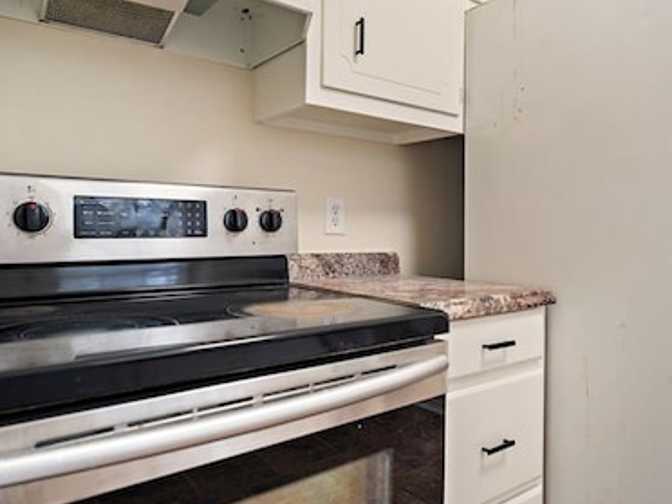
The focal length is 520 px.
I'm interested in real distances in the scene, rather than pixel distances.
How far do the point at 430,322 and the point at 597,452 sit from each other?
0.68 meters

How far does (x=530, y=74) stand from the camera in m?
1.43

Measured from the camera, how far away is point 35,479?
0.59m

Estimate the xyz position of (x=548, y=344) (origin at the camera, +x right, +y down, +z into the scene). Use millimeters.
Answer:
(584, 251, 1412)

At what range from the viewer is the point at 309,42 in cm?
130

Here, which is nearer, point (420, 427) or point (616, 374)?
point (420, 427)

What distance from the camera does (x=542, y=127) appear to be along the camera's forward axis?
1403 mm

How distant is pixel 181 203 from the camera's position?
1267mm

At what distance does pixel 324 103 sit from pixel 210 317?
649mm

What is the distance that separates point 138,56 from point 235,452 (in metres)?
1.07

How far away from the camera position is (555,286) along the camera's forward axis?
4.55ft

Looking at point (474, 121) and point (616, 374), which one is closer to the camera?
point (616, 374)

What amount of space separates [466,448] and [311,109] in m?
0.93

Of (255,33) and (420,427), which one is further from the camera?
(255,33)

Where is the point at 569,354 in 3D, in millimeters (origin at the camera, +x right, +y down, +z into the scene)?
(623, 272, 1364)

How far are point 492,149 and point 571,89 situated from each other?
11.3 inches

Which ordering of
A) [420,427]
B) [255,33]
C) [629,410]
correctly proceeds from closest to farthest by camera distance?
[420,427], [629,410], [255,33]

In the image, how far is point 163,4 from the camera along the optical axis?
3.84 ft

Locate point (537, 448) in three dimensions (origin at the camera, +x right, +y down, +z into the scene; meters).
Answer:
(0.54, 0.52, 1.38)

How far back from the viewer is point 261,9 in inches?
54.9

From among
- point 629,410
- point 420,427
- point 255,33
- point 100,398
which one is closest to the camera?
point 100,398

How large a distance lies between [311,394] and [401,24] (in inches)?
43.6

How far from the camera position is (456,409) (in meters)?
1.18
